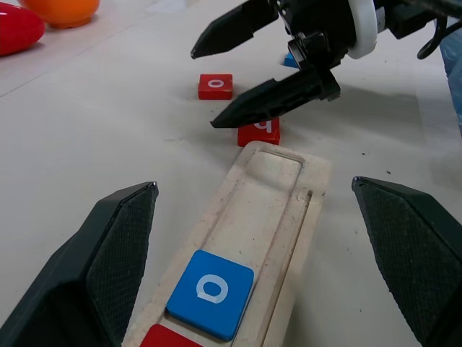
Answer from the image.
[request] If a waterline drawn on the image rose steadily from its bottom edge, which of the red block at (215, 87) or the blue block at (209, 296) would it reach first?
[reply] the blue block
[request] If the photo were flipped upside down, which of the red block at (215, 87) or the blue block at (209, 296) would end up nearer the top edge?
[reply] the blue block
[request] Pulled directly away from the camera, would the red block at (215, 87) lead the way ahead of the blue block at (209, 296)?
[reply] yes
